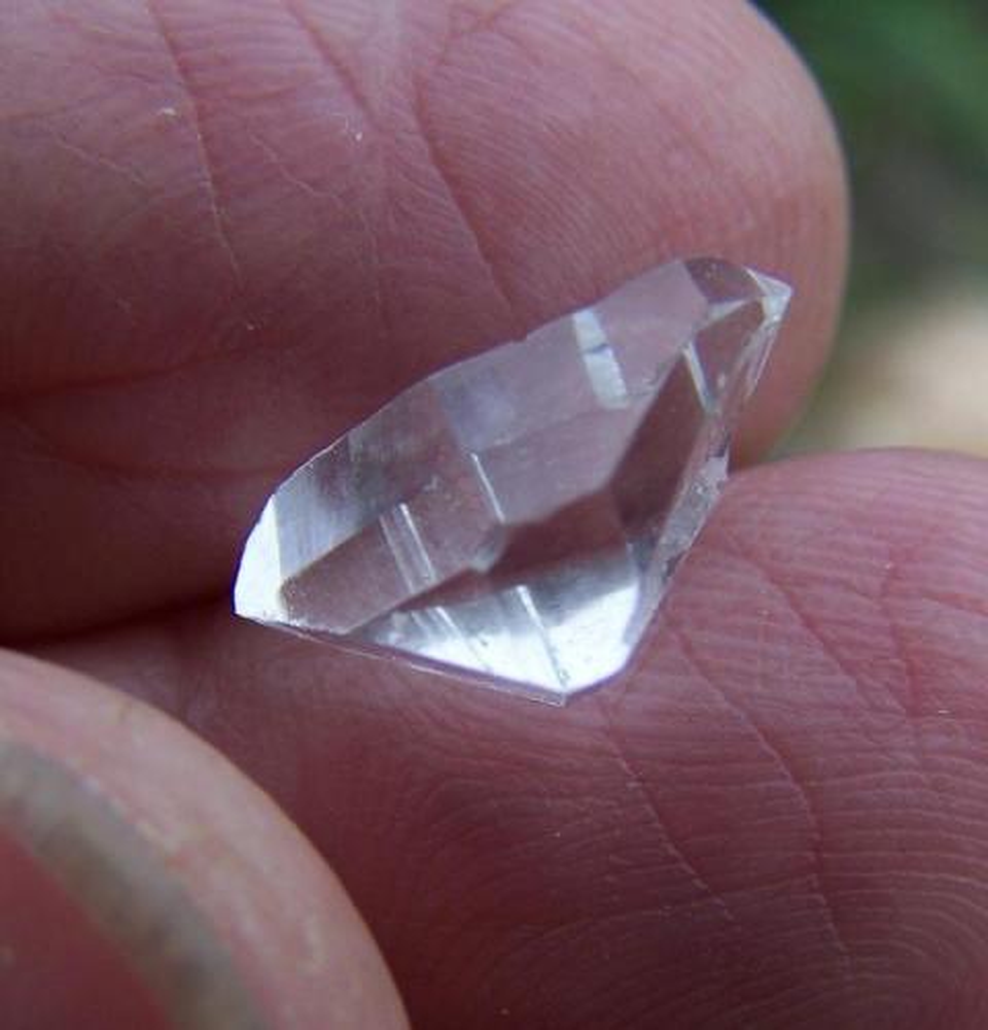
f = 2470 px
1. Depth estimate for the spot at pixel (604, 359), please. Give it in millimeters. Reply in plain English.
59 mm, roughly.
2. Tell me the distance between the spot at pixel (799, 551) and the quartz crystal located at (523, 491). Give it in millimeters. Reply in plain English.
About 12 mm.
3. How far from the spot at pixel (604, 359) is the spot at pixel (151, 27)? Give it in millimeters. Reply in plain English.
Around 18 mm, point to point.
4. Could you estimate how far the spot at pixel (151, 27) is from the camera? Give it in millimeters. Reply in plain English.
It's roughly 68 mm from the lens.
5. distance camera the quartz crystal located at (523, 491)
Give it in millimeters. Reply in plain English.
Around 58 mm.
